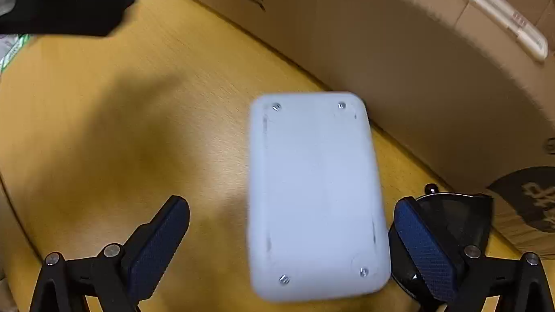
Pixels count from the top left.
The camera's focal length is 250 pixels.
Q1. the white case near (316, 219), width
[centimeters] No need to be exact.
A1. Approximately 7 centimeters.

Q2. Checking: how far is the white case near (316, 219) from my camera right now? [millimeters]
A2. Around 116 millimeters.

